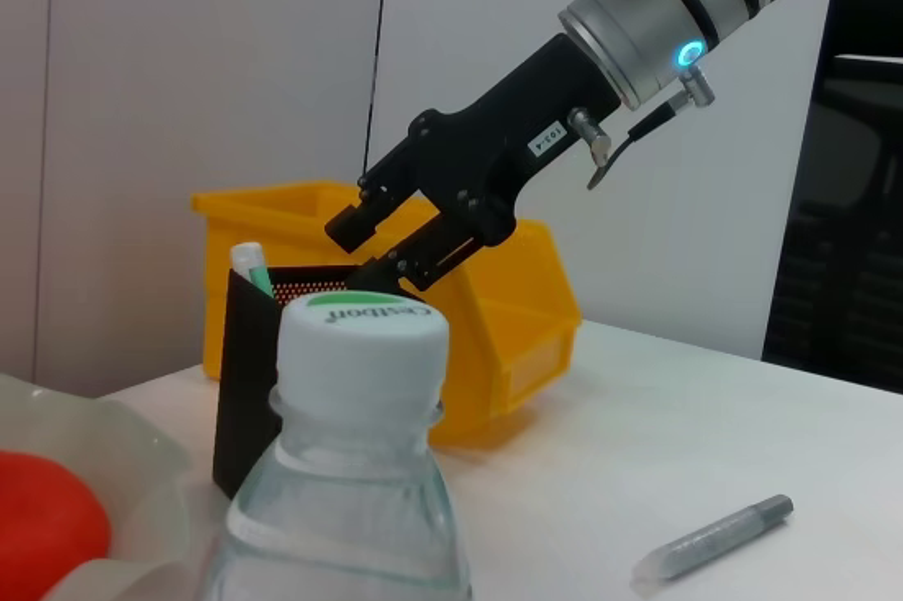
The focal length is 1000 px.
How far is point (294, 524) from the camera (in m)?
0.182
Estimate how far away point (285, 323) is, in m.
0.184
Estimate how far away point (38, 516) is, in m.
0.346
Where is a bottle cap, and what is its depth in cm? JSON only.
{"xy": [363, 356], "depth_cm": 17.5}
